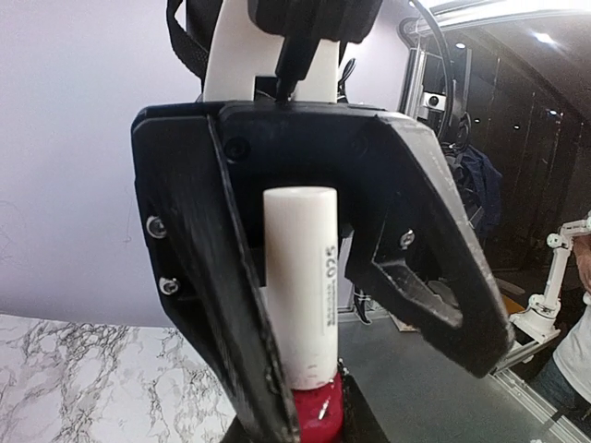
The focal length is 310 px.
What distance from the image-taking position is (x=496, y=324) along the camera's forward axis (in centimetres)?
6.0

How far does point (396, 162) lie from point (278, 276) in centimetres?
5.3

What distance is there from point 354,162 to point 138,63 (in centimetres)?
55.7

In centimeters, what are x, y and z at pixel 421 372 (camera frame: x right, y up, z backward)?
(26.3, -31.7, -59.9)

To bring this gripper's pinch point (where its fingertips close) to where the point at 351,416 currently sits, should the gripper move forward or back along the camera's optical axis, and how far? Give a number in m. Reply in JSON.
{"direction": "back", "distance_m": 0.030}

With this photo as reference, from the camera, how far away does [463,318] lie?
70mm

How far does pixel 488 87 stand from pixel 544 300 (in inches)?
115.49

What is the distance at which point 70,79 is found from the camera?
0.427m

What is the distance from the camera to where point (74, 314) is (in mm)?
564

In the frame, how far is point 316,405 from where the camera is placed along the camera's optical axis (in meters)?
0.063

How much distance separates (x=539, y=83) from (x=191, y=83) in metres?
4.234

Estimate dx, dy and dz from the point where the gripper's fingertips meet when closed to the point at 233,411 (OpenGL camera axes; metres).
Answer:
(-0.111, -0.243, -0.342)

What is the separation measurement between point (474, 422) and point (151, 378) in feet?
1.981

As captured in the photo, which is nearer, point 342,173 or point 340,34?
point 340,34

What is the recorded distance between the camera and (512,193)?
3.247 metres

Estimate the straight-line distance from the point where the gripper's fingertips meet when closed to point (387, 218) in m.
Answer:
0.063

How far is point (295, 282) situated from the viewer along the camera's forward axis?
2.36 inches

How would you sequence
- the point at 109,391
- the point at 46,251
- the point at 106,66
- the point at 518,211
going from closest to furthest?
the point at 109,391
the point at 106,66
the point at 46,251
the point at 518,211

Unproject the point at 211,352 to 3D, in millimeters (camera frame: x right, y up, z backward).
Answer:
(-22, -30, -70)

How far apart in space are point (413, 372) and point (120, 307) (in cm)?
66.0

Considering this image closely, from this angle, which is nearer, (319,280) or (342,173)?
(319,280)

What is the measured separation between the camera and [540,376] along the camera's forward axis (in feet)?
1.942

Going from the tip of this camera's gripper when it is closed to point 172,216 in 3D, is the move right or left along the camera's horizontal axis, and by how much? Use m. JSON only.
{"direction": "left", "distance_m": 0.027}

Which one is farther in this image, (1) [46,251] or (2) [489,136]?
(2) [489,136]

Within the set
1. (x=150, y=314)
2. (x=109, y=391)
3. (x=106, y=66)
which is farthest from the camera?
(x=150, y=314)

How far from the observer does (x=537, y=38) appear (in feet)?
7.279

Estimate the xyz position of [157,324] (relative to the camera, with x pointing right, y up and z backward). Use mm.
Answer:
(-330, -223, -641)
